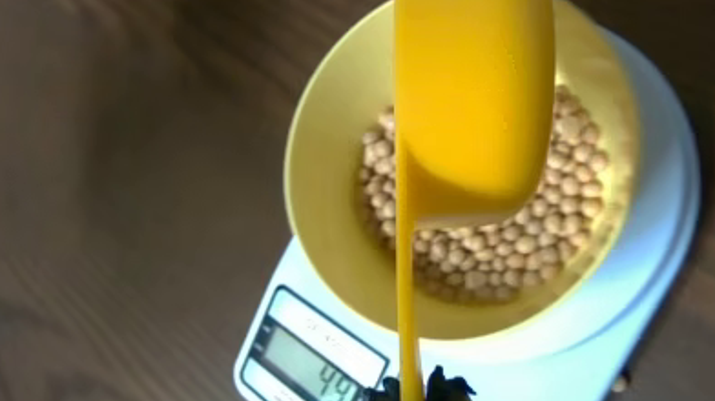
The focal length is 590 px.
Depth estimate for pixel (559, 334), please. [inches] Approx. 8.1in.
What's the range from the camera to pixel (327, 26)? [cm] Approx. 32.3cm.
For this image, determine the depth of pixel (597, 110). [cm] Approx. 19.9cm.
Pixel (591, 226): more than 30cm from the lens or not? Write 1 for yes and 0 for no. 0
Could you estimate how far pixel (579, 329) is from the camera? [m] Approx. 0.204m.
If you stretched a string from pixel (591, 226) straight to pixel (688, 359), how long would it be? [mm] Approx. 71mm.
